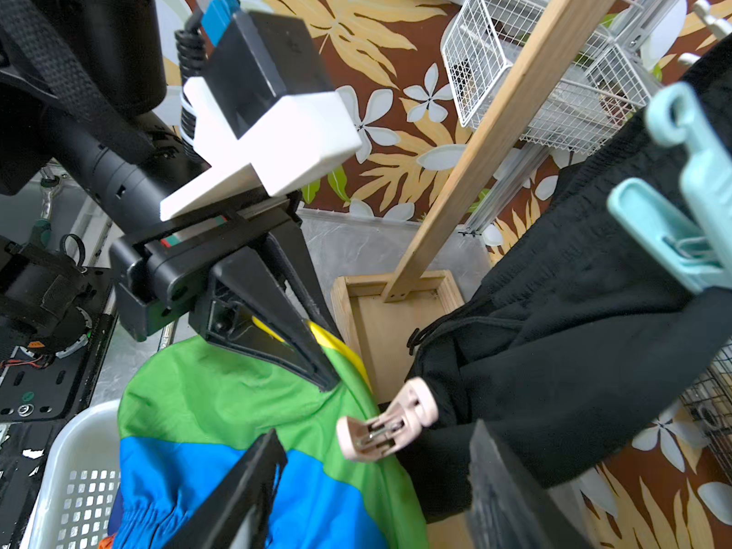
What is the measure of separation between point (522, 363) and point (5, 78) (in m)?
0.272

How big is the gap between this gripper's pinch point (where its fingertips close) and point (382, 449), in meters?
0.028

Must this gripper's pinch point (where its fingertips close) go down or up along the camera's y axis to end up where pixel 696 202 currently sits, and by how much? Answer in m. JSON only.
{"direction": "up", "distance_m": 0.068}

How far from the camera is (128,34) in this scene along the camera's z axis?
0.125 m

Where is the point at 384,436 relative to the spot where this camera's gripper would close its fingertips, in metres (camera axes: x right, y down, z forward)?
(0.002, 0.007, 0.024)

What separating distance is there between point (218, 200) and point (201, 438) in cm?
13.9

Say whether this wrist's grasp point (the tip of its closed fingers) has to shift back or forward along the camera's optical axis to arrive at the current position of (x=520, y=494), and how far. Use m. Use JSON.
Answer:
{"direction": "back", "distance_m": 0.024}

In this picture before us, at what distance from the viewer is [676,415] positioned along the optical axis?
1.362 feet

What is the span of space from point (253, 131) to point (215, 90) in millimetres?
20

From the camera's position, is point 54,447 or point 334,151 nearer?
point 334,151

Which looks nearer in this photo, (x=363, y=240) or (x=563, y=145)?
(x=563, y=145)

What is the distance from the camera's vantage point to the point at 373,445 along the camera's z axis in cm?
11.7

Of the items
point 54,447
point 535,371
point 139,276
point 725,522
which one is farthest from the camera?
point 725,522

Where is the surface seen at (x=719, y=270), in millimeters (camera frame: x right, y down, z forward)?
(104, -1, 90)

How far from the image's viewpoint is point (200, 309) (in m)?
0.157

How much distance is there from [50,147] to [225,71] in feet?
0.482

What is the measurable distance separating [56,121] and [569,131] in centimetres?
53.2

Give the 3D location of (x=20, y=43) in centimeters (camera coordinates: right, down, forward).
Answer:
(-11.6, -7.3, 10.4)

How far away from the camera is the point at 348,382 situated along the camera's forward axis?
0.148 metres

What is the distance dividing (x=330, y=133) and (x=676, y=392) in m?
0.133

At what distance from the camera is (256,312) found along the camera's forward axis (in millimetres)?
144

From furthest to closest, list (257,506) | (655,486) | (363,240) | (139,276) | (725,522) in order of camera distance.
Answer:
(363,240) > (655,486) > (725,522) > (139,276) > (257,506)

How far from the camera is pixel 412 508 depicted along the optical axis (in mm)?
128

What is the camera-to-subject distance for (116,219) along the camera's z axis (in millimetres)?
162

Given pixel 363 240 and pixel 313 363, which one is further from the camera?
pixel 363 240

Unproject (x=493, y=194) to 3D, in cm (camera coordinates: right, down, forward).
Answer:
(30.7, -17.9, 73.7)

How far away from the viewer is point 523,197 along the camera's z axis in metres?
0.688
